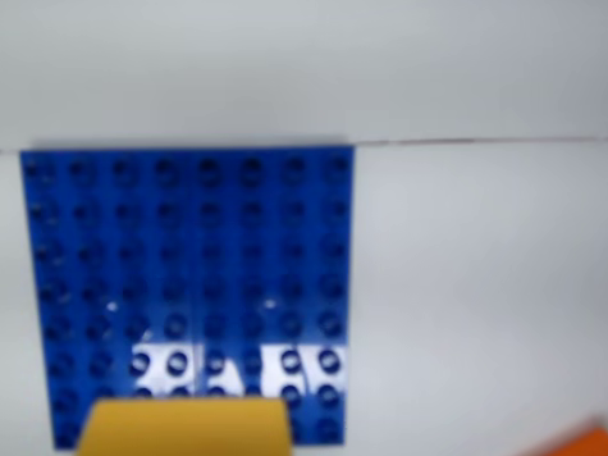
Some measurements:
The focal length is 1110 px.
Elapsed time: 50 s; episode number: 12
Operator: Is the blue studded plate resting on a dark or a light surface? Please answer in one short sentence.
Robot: The blue studded plate is resting on a light surface.
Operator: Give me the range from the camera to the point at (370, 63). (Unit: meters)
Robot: Roughly 0.366 m.
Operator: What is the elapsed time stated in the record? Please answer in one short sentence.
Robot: The stated elapsed time is 50 s.
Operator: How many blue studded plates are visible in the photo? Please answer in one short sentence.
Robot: There is one blue studded plate visible.
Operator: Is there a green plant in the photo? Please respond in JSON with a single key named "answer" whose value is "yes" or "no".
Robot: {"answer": "no"}
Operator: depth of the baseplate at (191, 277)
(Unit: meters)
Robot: The depth is 0.374 m.
